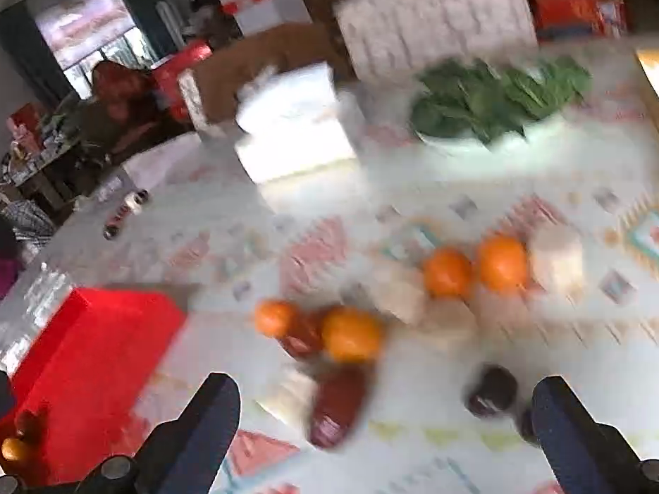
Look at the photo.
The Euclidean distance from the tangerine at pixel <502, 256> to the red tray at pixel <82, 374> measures 42.1 cm.
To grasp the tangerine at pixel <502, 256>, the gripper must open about 3.1 cm.
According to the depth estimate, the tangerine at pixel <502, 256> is 24.7 cm from the camera.
